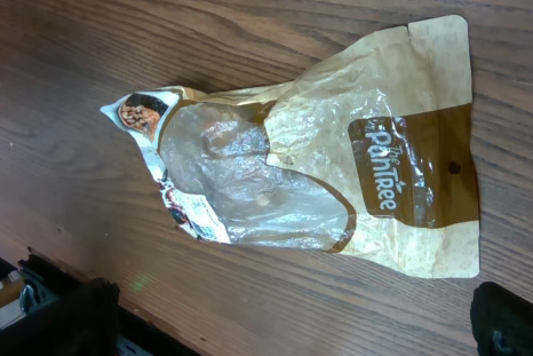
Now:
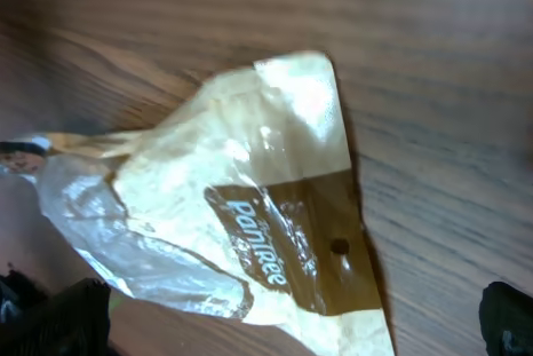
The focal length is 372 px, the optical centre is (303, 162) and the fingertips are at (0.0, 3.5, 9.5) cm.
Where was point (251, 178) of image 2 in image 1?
[396, 109]
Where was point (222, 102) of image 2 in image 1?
[381, 50]
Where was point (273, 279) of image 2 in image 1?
[384, 205]
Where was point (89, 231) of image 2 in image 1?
[223, 170]
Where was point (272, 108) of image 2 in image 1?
[419, 55]
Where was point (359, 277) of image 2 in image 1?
[466, 194]
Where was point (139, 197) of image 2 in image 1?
[287, 133]
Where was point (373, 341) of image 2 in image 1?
[464, 252]
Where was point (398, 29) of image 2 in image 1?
out of view
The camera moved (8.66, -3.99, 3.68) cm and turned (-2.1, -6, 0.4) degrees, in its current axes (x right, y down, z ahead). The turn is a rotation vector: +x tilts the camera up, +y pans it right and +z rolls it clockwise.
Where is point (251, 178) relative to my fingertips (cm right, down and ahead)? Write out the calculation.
Match in image 1: (396, 109)
Lens distortion: small
With the camera's turn undone = (396, 109) rotated by (2.1, 6, -0.4) degrees = (439, 92)
Shift in x = 439 - 251 = 188 px
Pixels from centre = 439 - 303 = 136 px
Depth = (focal length * move right - pixels from centre * move ahead) / shift = (372 * 8.66 - 136 * 3.68) / 188 = (3221.52 - 500.48) / 188 = 2721.04 / 188 = 14.5 cm
Right of the camera = (x - centre x) * depth / focal length = (251 - 303) * 14.5 / 372 = -2.0 cm
Down from the camera = (y - centre y) * depth / focal length = (178 - 162) * 14.5 / 372 = 0.6 cm
Offset = (right, down, depth) - fingertips = (-2.0, 0.6, 14.5) - (0.0, 3.5, 9.5) = (-2.0, -2.9, 5.0) cm
Is that point where the fingertips would close? no
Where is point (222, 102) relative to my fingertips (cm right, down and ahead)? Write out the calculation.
Match in image 1: (381, 50)
Lens distortion: small
With the camera's turn undone = (381, 50) rotated by (2.1, 6, -0.4) degrees = (423, 31)
Shift in x = 423 - 222 = 201 px
Pixels from centre = 423 - 303 = 120 px
Depth = (focal length * move right - pixels from centre * move ahead) / shift = (372 * 8.66 - 120 * 3.68) / 201 = (3221.52 - 441.6) / 201 = 2779.92 / 201 = 13.8 cm
Right of the camera = (x - centre x) * depth / focal length = (222 - 303) * 13.8 / 372 = -3.0 cm
Down from the camera = (y - centre y) * depth / focal length = (102 - 162) * 13.8 / 372 = -2.2 cm
Offset = (right, down, depth) - fingertips = (-3.0, -2.2, 13.8) - (0.0, 3.5, 9.5) = (-3.0, -5.7, 4.3) cm
Is that point where the fingertips would close? no
